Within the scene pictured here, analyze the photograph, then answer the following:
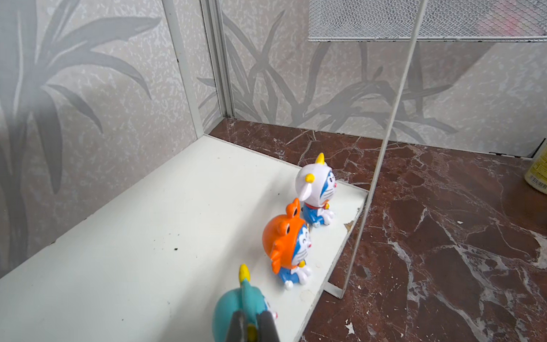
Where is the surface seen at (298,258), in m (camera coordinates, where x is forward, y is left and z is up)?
(0.136, -0.013, -0.045)

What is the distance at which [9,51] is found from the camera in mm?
285

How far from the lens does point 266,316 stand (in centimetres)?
8.6

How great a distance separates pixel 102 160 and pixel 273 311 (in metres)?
0.420

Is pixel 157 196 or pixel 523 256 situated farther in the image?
pixel 523 256

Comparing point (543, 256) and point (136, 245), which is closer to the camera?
point (136, 245)

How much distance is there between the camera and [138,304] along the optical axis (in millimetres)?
147

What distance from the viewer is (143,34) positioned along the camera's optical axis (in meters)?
0.465

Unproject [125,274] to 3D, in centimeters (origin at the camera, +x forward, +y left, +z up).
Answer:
(16.2, 10.5, -6.8)

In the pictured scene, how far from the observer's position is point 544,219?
1.298ft

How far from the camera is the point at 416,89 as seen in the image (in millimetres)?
576

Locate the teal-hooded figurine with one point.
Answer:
(225,312)

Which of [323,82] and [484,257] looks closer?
[484,257]

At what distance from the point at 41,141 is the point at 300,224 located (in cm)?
39.8

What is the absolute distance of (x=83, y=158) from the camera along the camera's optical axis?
0.384 metres

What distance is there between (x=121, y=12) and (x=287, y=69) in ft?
1.221

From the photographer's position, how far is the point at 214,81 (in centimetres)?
69.6

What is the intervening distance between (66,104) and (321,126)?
22.02 inches
